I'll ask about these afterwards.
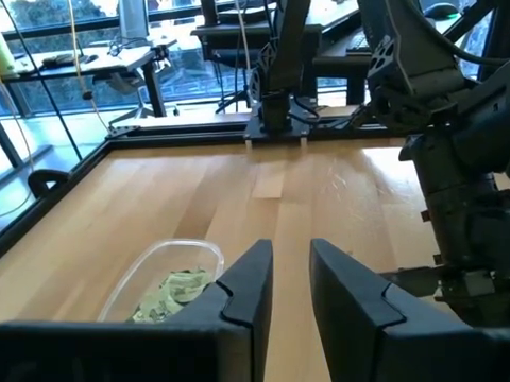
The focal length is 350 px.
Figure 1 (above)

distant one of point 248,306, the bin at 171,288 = bin at 171,288
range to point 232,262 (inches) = 16.7
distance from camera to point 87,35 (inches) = 120.7
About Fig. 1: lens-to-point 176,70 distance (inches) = 126.6
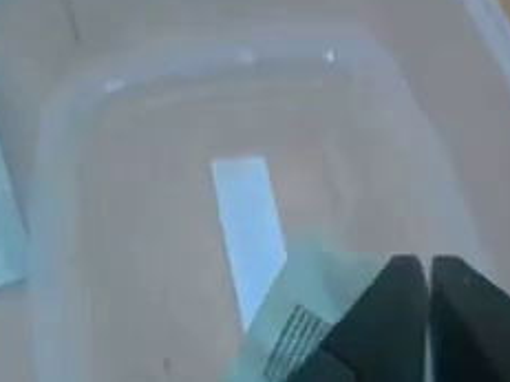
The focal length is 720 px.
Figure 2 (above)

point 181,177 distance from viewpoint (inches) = 6.1
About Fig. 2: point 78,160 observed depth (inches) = 6.3
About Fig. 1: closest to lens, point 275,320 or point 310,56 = point 275,320
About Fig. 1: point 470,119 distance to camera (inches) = 10.1
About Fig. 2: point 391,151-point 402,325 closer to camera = point 402,325
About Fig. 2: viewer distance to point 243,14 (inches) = 6.4
